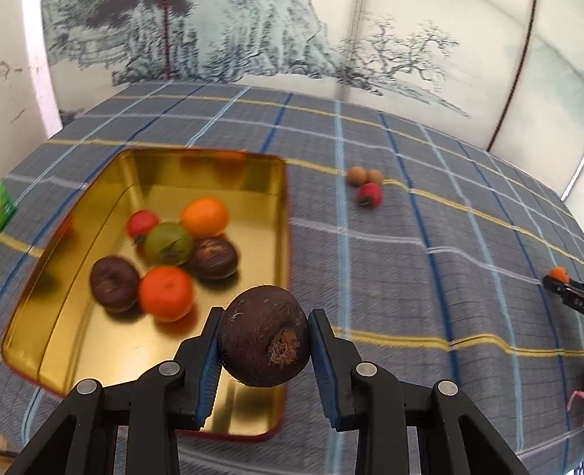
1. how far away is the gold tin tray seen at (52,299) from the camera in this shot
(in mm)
150
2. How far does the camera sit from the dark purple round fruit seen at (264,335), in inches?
3.6
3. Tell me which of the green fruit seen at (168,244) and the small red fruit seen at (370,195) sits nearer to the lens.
green fruit
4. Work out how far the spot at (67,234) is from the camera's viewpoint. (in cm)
17.0
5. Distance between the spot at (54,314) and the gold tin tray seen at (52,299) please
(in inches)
0.5
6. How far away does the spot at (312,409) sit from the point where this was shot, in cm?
15.6
